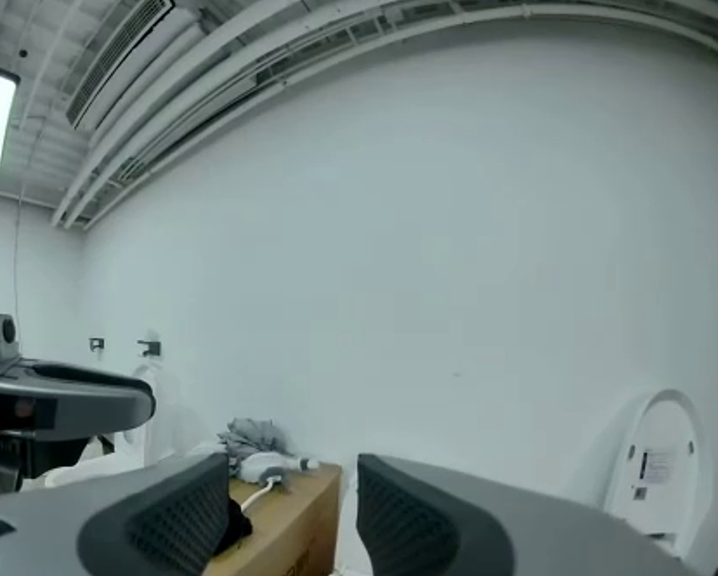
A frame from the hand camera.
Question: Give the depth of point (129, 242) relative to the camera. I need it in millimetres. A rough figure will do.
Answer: 1731 millimetres

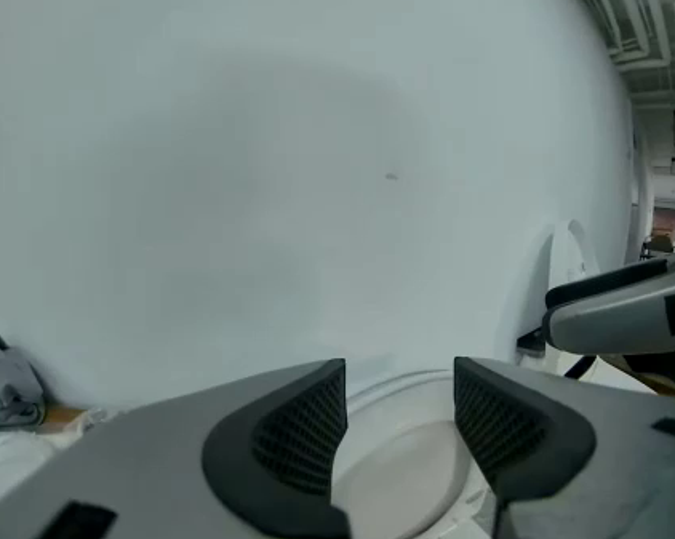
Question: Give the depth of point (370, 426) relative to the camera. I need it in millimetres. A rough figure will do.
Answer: 223 millimetres

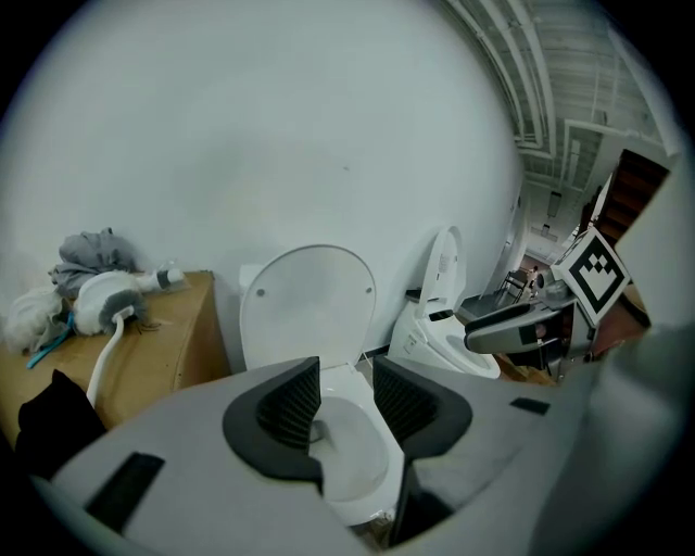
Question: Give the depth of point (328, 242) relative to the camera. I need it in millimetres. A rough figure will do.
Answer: 589 millimetres

